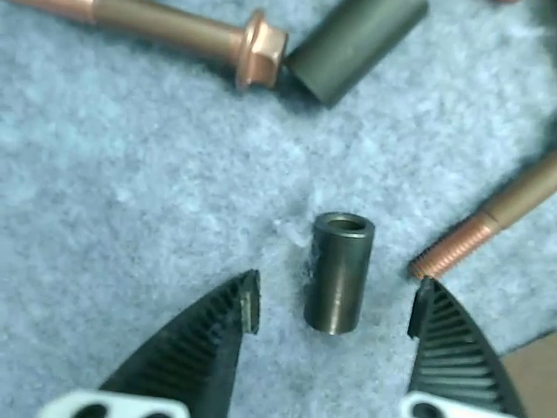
<question>How wide is the sleeve at (339, 273) where the fingers would close on it, in centimetres? Format: JSON</question>
<answer>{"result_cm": 1.7}</answer>
<question>What's the camera depth reading for the long bolt at (166, 26), in centimetres? Format: JSON</question>
<answer>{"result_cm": 9.7}</answer>
<question>Whats the length of the sleeve at (339, 273)
In centimetres, please. Format: JSON</question>
<answer>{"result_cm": 3.7}</answer>
